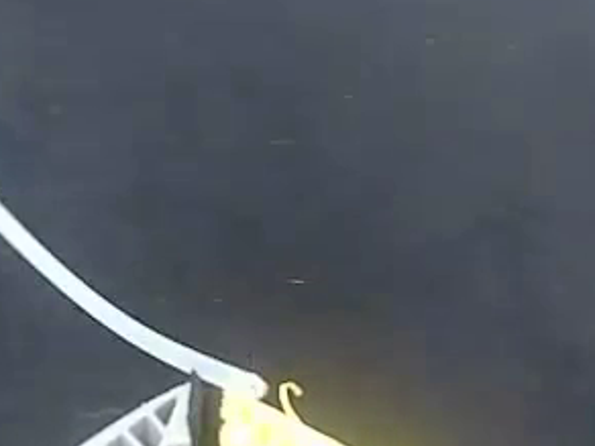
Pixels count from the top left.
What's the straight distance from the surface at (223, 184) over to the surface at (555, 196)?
100 mm
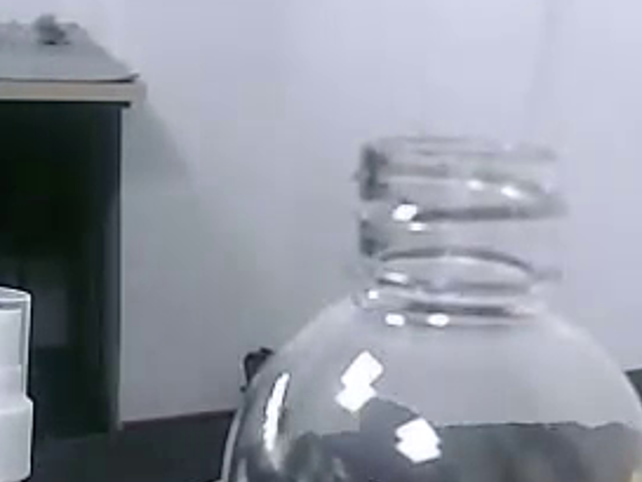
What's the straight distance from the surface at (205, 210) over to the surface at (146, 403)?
350 mm
